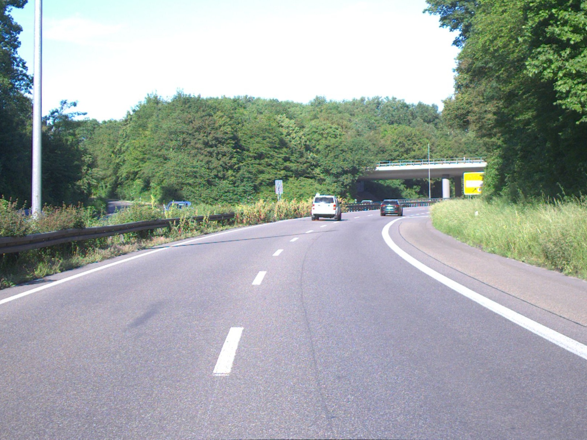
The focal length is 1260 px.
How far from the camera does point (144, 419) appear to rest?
28.8 ft

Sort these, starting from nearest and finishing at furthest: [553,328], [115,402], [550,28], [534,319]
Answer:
[115,402]
[553,328]
[534,319]
[550,28]

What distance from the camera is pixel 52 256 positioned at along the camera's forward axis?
2811cm

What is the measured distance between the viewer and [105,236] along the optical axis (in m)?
33.6

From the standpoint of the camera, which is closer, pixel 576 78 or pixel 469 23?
pixel 576 78

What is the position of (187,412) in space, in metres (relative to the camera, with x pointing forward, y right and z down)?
(9.03, -0.76, 1.37)

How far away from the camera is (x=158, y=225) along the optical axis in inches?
1696

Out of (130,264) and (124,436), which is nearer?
(124,436)

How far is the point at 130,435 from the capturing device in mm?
8298

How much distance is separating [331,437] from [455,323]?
808cm

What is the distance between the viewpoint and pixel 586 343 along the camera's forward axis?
14016mm

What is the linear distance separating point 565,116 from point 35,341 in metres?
32.3

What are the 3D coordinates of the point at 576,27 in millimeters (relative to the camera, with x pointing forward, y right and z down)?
(36154, 8177, -5517)

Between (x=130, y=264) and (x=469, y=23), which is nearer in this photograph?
(x=130, y=264)

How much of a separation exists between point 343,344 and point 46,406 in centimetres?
508

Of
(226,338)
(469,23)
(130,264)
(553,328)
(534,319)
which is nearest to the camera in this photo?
(226,338)

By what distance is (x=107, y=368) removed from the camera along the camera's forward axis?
451 inches

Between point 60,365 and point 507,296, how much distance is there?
34.8 feet

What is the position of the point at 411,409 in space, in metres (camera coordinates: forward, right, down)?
(9.31, 0.87, 1.40)

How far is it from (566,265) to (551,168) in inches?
1155

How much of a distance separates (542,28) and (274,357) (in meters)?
26.8

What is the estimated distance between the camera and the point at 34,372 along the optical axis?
437 inches

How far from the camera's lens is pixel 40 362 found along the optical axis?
11.7m
